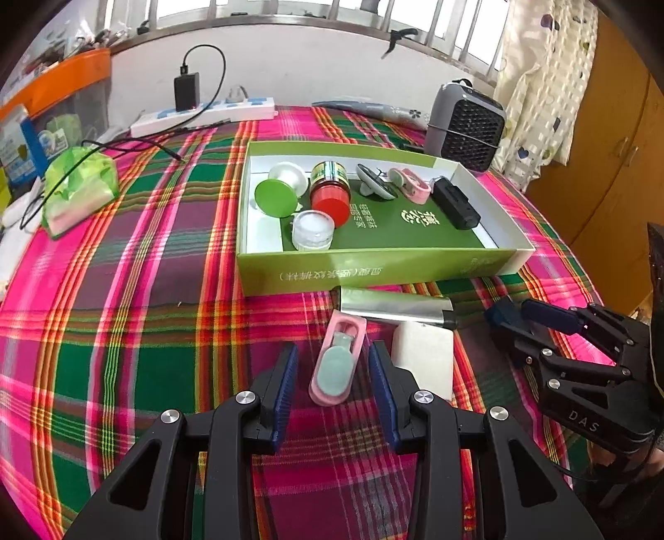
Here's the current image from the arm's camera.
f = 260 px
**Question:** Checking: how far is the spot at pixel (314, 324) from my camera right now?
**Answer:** 5.5 inches or so.

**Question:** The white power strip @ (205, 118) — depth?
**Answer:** 12.1 inches.

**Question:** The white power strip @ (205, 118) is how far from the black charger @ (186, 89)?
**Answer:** ~2.6 inches

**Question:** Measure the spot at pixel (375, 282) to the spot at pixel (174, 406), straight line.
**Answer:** About 5.3 inches apart.

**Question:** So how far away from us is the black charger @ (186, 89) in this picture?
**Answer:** 10.7 inches or so.

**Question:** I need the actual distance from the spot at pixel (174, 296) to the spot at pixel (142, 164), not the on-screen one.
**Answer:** Roughly 8.8 inches.

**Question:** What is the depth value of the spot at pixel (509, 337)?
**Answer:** Around 5.4 inches.

